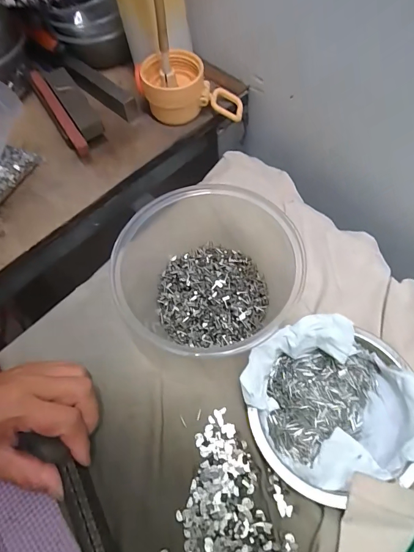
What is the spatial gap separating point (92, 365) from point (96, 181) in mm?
180

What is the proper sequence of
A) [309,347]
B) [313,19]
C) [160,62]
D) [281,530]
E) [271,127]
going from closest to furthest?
[281,530] < [309,347] < [313,19] < [160,62] < [271,127]

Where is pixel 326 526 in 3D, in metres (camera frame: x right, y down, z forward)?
(0.077, 0.160, 0.228)

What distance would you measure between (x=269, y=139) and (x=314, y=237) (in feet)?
0.781

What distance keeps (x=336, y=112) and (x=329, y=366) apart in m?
0.362

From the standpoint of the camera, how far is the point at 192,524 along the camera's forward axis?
0.801 feet

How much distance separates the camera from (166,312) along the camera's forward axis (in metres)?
0.318

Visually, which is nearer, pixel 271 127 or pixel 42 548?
pixel 42 548

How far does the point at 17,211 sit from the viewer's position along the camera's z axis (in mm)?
347

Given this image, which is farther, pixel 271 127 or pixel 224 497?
pixel 271 127

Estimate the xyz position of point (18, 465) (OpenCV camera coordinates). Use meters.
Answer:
(-0.130, 0.130, 0.245)

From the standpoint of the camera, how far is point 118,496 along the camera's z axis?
260mm

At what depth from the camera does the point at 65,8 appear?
363 millimetres

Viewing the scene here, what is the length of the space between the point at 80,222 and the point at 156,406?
0.638 ft

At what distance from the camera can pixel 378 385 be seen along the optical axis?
280mm

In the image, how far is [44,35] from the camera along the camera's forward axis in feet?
1.309

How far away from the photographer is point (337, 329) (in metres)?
0.274

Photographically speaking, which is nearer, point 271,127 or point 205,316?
point 205,316

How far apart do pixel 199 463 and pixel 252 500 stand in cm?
4.4

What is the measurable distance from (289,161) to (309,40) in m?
0.218

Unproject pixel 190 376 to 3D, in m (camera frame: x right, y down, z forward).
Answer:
(-0.014, 0.083, 0.292)

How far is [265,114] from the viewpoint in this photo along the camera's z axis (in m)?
0.480

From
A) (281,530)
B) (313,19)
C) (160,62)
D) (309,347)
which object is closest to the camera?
(281,530)
